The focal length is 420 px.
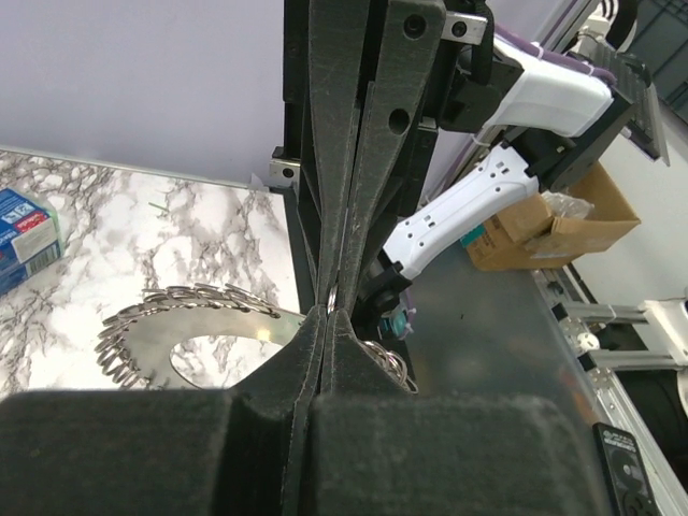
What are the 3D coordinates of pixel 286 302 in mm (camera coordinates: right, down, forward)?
(-88, 58, 617)

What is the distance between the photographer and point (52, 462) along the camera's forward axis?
1.19 inches

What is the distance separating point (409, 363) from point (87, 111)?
1.993 ft

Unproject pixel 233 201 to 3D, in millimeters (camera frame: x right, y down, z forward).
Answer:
(-188, -102, 699)

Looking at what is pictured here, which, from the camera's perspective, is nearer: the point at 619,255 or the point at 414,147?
the point at 414,147

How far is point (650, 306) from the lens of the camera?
0.947 meters

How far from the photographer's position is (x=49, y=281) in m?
0.500

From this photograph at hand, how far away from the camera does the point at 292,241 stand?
2.291 feet

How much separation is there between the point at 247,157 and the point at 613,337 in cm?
83.0

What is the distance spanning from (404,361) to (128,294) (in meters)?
0.393

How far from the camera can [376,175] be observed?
0.159m

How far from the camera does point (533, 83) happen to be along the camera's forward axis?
342 millimetres

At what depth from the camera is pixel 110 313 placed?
1.656ft

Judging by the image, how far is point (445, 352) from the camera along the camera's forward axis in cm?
67.6

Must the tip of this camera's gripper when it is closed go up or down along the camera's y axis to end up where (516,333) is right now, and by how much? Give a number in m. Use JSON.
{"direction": "down", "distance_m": 0.111}

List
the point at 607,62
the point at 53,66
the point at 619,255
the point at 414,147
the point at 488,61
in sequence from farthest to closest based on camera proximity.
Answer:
the point at 619,255 > the point at 607,62 > the point at 53,66 > the point at 488,61 > the point at 414,147

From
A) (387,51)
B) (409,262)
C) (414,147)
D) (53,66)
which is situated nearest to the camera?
(387,51)

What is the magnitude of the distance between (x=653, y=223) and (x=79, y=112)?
241.3cm

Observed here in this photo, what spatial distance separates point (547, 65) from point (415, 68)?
0.263 metres

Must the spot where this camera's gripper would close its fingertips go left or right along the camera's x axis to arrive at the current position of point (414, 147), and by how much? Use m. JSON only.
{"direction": "right", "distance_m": 0.035}

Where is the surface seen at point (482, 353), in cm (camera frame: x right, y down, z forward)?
(22.8, 15.1, 70.7)

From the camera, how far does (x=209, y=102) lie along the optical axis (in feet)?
2.123

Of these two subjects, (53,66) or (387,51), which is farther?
(53,66)

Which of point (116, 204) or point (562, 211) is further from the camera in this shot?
point (562, 211)

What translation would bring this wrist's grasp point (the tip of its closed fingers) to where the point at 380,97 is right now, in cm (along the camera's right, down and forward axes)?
(1.9, -8.0, 0.7)

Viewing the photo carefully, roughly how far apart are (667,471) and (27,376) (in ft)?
3.093

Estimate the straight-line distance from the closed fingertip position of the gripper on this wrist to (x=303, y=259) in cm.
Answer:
53.7
